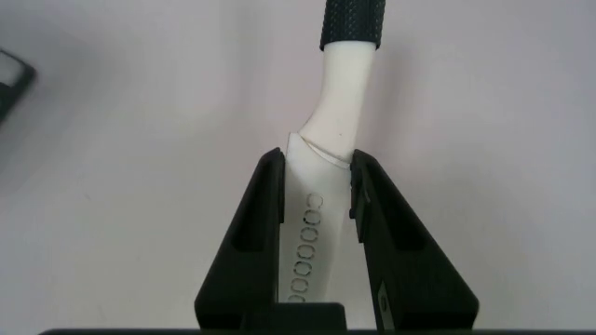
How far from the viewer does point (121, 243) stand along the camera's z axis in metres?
0.209

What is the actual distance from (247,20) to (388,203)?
208 millimetres

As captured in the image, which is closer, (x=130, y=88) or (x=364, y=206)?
(x=364, y=206)

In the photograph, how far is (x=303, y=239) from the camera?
0.124m

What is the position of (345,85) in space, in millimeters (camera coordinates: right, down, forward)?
(18, -30, 110)

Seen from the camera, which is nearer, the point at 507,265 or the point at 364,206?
the point at 364,206

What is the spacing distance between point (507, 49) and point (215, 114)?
224mm

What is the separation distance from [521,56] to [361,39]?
192 mm

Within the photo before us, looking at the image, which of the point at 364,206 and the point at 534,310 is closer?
the point at 364,206

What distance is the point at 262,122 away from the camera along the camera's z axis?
0.223 m

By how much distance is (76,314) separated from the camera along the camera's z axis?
0.200m

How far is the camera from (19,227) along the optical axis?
0.215m

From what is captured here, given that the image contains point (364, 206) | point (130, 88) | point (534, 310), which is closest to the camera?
point (364, 206)

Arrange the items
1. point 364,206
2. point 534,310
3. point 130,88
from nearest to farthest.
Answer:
point 364,206 < point 534,310 < point 130,88

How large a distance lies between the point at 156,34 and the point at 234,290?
0.245 meters

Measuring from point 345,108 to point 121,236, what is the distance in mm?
184

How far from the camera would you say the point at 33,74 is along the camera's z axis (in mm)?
241

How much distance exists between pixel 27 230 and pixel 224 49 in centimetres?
19.3

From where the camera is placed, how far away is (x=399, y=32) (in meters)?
0.234

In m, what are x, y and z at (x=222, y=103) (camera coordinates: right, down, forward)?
(-0.056, -0.048, 0.228)

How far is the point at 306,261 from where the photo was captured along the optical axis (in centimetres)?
12.7

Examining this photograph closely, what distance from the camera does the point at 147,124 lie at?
0.227 m

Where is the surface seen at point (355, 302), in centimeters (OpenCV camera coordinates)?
(3.6, 8.4, 18.8)
